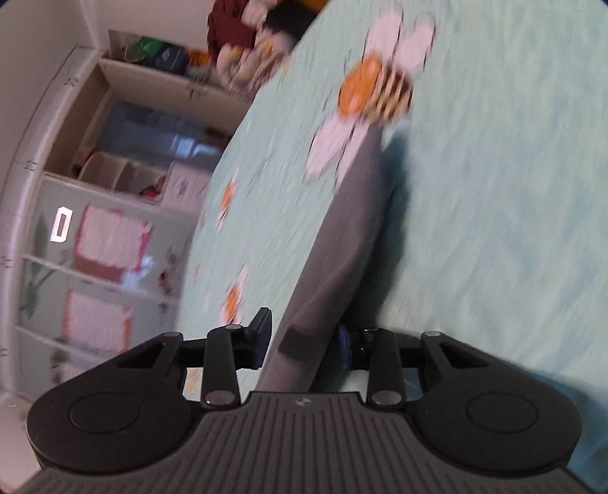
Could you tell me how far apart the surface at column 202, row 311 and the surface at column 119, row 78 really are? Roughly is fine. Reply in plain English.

A straight line from the surface at column 202, row 311 to the surface at column 119, row 78 would be 259 centimeters long.

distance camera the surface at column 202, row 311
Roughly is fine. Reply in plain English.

The distance between the lens and the surface at column 202, row 311 is 63 centimeters.

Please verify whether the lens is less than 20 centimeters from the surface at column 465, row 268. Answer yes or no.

yes

